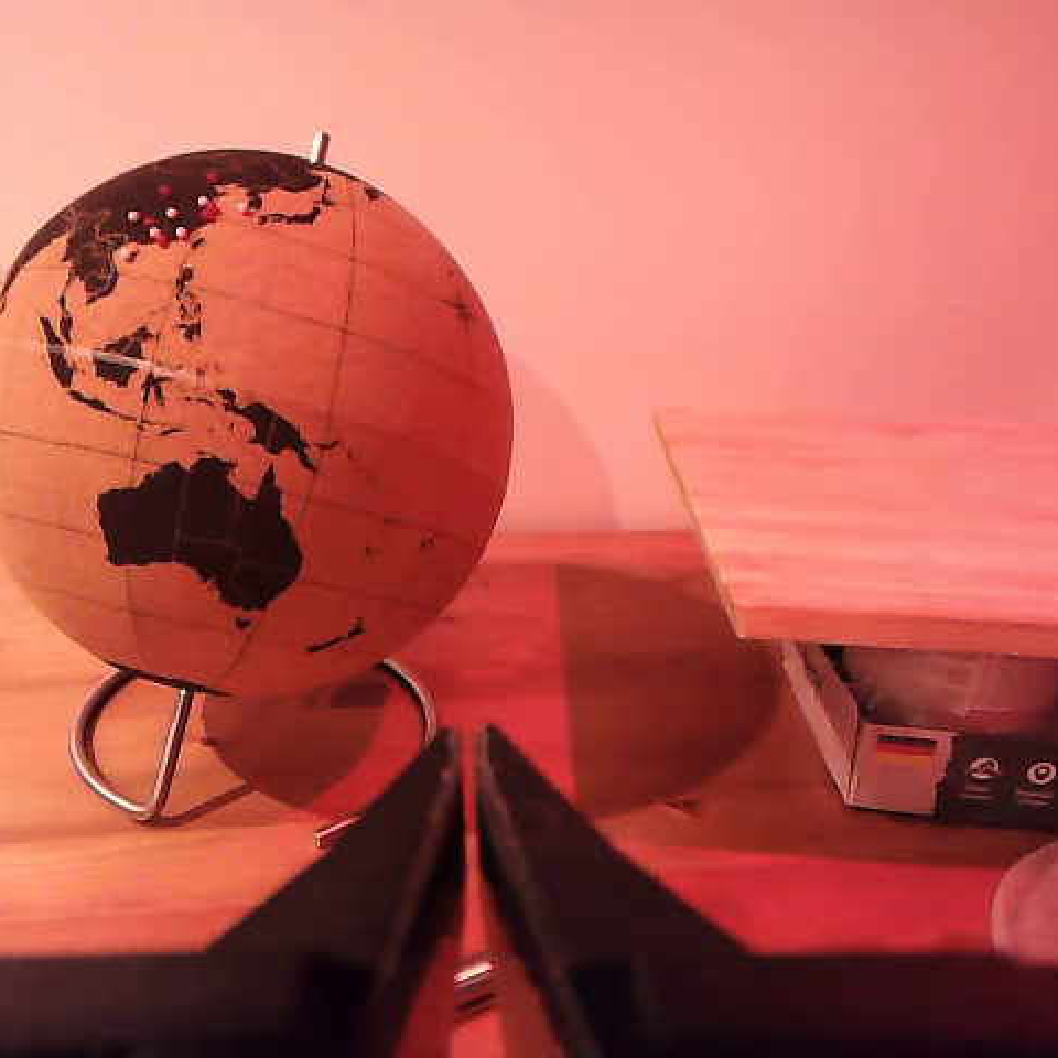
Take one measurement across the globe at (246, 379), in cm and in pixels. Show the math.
Actual size ≈ 22.4 cm
Endpoints: (185, 686), (291, 156)
Size in the image = √((291 - 185)² + (686 - 156)²) = 540 px
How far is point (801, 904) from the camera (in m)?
0.468
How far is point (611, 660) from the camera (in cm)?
66.6
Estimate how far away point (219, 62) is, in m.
0.634
